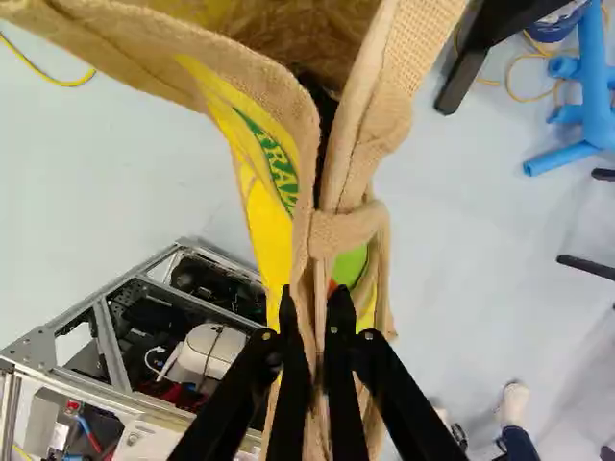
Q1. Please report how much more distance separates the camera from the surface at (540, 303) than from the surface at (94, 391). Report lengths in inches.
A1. 29.7

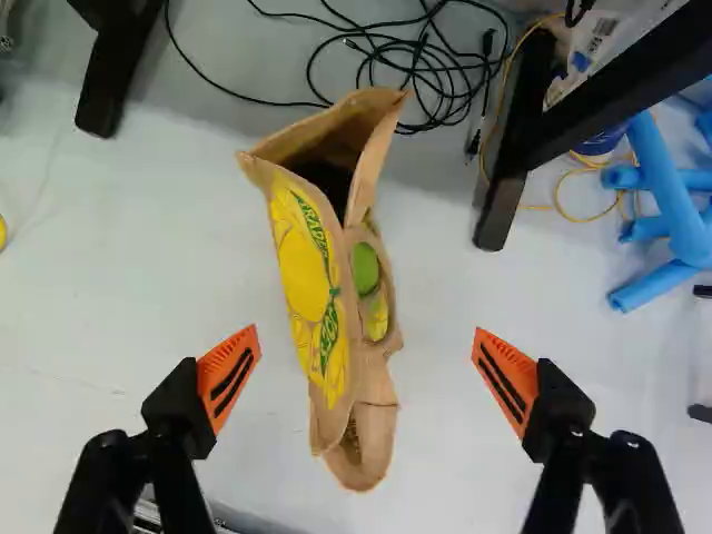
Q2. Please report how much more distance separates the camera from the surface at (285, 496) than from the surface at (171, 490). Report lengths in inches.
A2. 19.7

